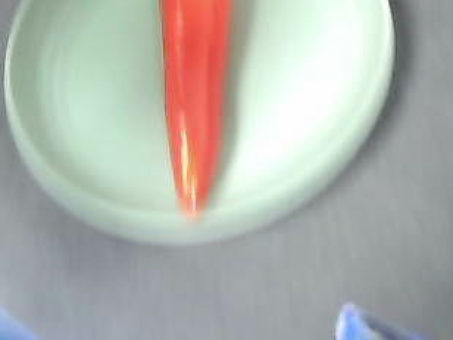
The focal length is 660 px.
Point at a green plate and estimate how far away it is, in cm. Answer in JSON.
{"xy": [311, 28], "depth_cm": 34.7}
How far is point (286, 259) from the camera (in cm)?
32.1
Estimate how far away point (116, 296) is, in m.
0.336
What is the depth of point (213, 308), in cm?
32.2
